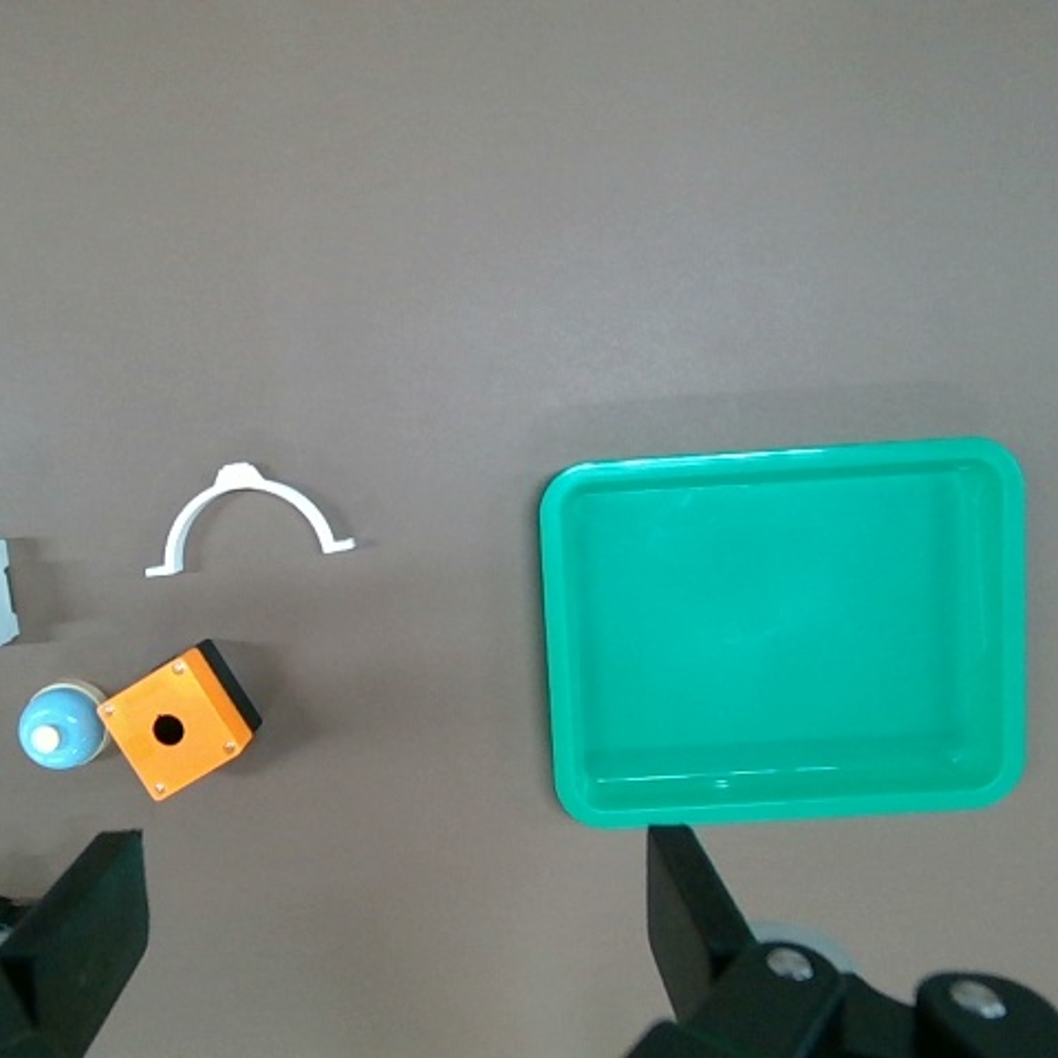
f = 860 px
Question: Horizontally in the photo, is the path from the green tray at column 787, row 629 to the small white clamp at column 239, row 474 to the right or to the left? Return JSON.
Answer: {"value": "left"}

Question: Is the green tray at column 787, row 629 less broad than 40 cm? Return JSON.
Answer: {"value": true}

